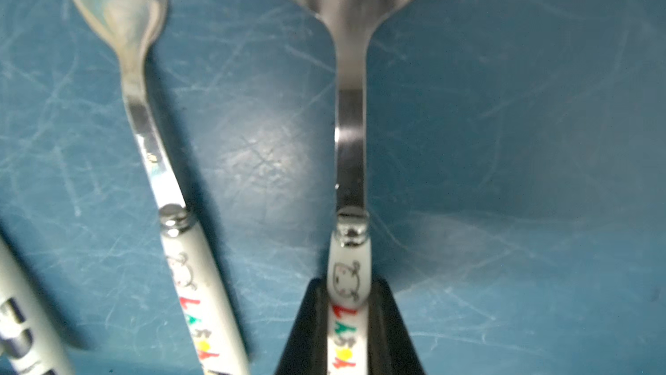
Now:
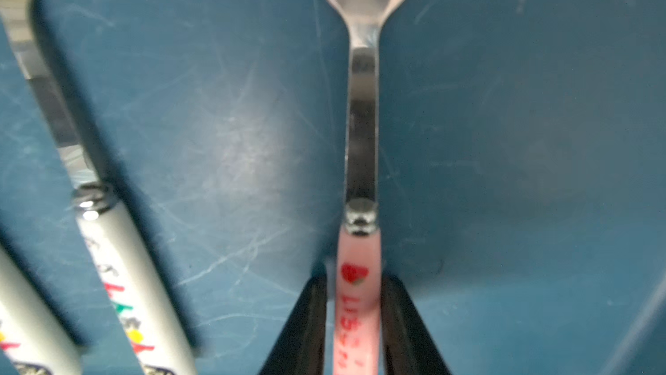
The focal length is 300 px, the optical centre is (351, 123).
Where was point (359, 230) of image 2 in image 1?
moved
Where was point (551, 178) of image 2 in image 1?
out of view
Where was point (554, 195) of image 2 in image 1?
out of view
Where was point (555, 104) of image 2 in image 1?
out of view
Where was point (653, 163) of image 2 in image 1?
out of view
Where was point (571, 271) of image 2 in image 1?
out of view
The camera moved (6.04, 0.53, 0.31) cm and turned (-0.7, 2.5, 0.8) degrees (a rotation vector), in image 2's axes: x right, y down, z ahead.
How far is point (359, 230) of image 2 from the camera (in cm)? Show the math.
Match in image 1: it moved, so can't triangulate
Estimated depth ≈ 7.4 cm
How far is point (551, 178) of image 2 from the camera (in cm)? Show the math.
Match in image 1: out of view, so can't triangulate
Estimated depth ≈ 7.7 cm
